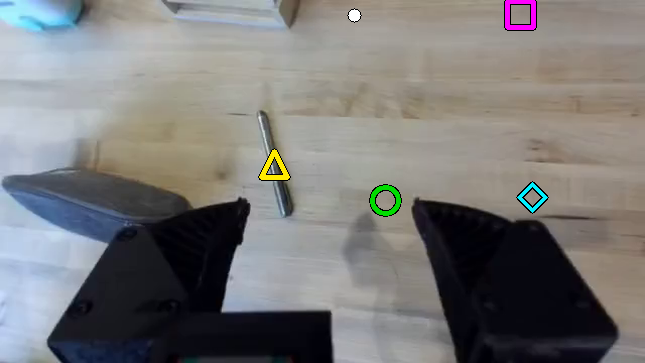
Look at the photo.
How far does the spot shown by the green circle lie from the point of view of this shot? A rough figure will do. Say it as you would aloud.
Forty-three centimetres
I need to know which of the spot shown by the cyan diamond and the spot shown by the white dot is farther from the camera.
The spot shown by the white dot
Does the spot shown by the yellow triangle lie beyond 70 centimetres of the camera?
No
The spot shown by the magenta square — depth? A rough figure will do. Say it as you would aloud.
Forty-four centimetres
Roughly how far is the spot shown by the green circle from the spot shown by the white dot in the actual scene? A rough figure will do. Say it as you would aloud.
Twenty-five centimetres
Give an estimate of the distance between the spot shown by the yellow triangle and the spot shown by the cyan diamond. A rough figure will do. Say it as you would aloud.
Thirty centimetres
